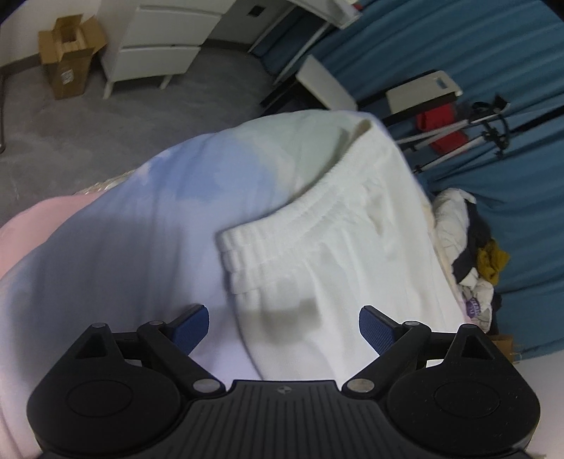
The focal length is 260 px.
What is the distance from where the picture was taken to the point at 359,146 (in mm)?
316

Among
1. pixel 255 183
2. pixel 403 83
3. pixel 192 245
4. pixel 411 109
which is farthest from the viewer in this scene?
pixel 403 83

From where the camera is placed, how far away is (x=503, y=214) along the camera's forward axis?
1.223 metres

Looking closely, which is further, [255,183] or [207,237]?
[255,183]

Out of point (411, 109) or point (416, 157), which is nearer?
point (411, 109)

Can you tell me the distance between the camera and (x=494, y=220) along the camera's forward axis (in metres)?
1.279

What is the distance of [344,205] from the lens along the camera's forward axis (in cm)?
26.9

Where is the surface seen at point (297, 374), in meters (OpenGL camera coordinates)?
(0.009, -0.088, -0.167)

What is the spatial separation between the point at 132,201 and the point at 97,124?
0.950 m

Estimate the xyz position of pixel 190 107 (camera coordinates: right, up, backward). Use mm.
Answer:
(-446, 658, -1073)

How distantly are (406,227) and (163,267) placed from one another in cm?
34.3

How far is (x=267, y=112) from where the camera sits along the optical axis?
1199mm

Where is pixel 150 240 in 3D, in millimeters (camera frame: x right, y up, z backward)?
(-79, 3, -142)

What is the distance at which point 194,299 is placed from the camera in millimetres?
148

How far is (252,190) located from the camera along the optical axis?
20.6cm

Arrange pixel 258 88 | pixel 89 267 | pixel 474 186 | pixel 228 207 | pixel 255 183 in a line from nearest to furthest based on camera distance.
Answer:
pixel 89 267 < pixel 228 207 < pixel 255 183 < pixel 474 186 < pixel 258 88

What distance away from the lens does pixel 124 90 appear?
2.728 ft

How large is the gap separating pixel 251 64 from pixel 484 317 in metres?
2.143

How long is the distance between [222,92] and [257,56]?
0.613 meters

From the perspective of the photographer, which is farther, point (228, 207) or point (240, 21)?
point (240, 21)

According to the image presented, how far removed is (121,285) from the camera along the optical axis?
12.4 cm

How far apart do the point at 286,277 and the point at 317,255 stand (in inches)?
1.72

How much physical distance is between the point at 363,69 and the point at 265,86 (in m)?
0.648
